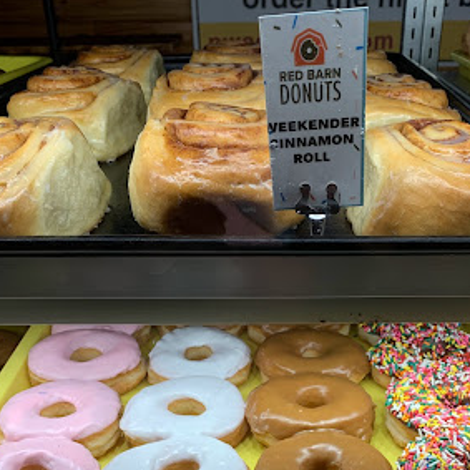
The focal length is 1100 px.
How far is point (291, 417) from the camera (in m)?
0.796
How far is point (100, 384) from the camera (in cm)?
84.2
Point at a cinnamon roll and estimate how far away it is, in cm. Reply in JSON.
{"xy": [440, 181], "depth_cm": 65.8}
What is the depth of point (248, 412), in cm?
81.1
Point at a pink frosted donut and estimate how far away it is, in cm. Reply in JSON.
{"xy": [63, 414], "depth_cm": 84.0}
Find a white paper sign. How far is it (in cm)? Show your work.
Pixel: (316, 107)
Edges: (314, 12), (318, 208)
Size in the image = √((318 − 314)² + (208 − 12)²) = 196 px
Real size ≈ 10.6 cm
Distance from the camera = focal length × real size / size in the image = 1100 × 10.6 / 196 = 59.5 cm
